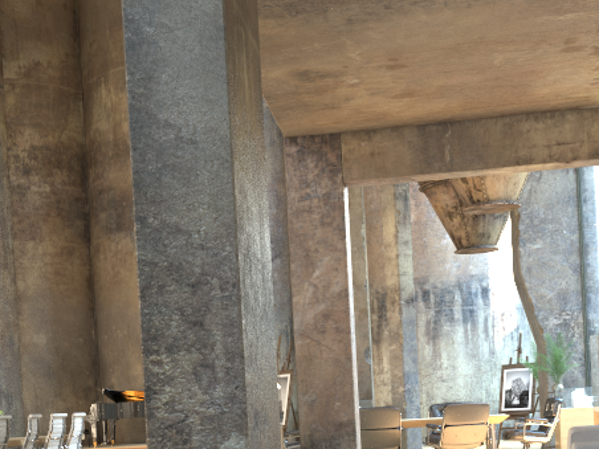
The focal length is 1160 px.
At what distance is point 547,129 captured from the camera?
12670 mm

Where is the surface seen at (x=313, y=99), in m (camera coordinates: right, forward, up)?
(0.12, 11.53, 1.15)

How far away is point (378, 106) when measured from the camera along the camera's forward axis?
12.0 m

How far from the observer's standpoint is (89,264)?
28.7 meters

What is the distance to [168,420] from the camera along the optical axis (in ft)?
16.1

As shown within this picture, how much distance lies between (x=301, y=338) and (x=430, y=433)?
166 inches

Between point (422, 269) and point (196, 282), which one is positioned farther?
point (422, 269)

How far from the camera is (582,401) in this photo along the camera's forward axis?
26.0m

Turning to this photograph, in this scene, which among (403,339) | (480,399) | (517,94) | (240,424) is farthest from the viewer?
(480,399)

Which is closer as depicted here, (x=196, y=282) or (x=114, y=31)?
(x=196, y=282)

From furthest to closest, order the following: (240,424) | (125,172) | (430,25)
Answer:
(125,172) > (430,25) > (240,424)

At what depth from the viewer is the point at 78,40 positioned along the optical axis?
2957 centimetres

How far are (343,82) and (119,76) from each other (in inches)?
685

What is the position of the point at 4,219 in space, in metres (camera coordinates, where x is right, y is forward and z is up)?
(-6.79, 26.95, 0.14)

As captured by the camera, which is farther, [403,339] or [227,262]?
[403,339]

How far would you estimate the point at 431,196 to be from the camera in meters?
22.0

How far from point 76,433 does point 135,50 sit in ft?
30.0

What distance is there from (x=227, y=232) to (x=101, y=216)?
916 inches

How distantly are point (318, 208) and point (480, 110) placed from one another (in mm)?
1928

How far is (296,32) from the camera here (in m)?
9.52

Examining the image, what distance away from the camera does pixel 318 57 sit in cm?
1021

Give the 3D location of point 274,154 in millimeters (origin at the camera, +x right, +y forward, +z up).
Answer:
(-592, 28042, 1595)

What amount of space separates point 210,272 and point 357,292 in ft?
48.3
